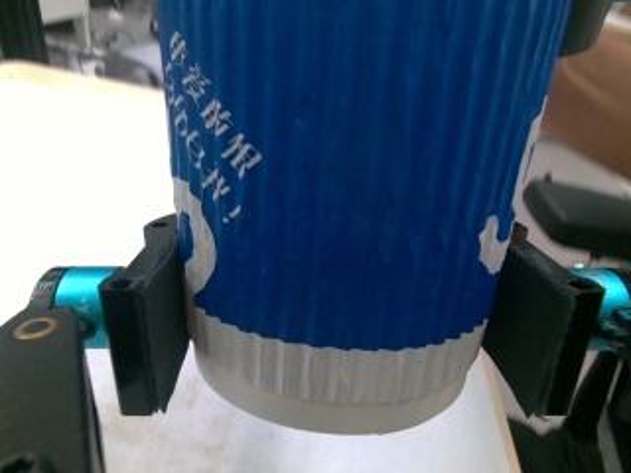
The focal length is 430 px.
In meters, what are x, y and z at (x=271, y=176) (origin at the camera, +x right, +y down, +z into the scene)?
(-0.007, -0.009, 0.064)

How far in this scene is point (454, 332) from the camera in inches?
3.10

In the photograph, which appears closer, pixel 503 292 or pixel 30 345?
pixel 30 345

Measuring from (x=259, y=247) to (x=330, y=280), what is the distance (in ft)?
0.04

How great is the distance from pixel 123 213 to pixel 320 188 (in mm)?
296

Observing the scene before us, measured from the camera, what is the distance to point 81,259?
273 mm

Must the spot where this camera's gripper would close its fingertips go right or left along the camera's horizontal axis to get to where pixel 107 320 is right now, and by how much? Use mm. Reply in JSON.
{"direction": "left", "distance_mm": 39}

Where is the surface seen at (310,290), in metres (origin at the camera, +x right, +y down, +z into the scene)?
(-0.001, 0.009, 0.070)

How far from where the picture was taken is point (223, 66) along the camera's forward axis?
0.06 metres

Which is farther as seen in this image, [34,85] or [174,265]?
[34,85]

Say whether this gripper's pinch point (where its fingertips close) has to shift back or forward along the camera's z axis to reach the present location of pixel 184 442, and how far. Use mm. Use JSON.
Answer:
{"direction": "forward", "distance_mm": 80}

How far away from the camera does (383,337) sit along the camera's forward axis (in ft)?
0.24

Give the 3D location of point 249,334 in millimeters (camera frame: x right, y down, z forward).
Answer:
(-12, 18, 76)

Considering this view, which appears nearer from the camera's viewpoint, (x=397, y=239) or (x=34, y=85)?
(x=397, y=239)

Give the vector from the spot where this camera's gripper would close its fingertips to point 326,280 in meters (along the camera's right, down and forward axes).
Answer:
(-0.002, 0.000, -0.045)

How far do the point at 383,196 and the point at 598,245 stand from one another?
33.3 centimetres

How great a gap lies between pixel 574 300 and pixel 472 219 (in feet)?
0.07

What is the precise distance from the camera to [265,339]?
0.07m

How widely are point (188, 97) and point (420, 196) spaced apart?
0.04 metres

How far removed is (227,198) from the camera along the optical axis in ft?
0.22

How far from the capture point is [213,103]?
0.06 metres

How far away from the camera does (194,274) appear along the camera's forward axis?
0.08 m

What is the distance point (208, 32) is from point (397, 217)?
38 mm

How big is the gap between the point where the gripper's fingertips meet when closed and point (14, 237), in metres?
0.26

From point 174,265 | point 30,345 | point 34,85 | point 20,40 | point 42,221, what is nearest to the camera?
point 30,345

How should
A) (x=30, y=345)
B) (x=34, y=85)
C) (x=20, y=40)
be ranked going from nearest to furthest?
(x=30, y=345) → (x=34, y=85) → (x=20, y=40)

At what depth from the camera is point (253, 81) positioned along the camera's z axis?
0.196 feet
